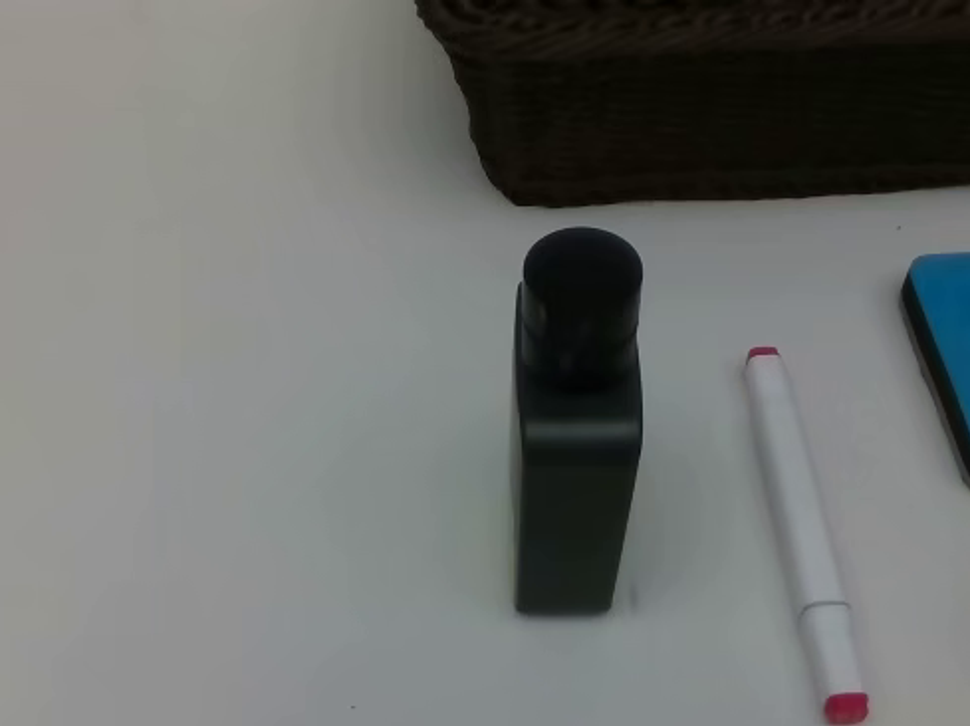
**Question:** For the log: distance between the pump bottle seen at column 576, row 453 and the marker seen at column 804, row 532, in centimetres?
**Answer:** Straight-line distance, the pump bottle seen at column 576, row 453 to the marker seen at column 804, row 532: 12.4 centimeters.

**Question:** I'm curious how wide the marker seen at column 804, row 532 is. Measure in centimetres.
**Answer:** For the marker seen at column 804, row 532, the width is 1.7 centimeters.

**Question:** Which is closer to the camera if you compare the pump bottle seen at column 576, row 453 and the marker seen at column 804, row 532?
**Answer:** Between the pump bottle seen at column 576, row 453 and the marker seen at column 804, row 532, the one closer to the camera is the pump bottle.

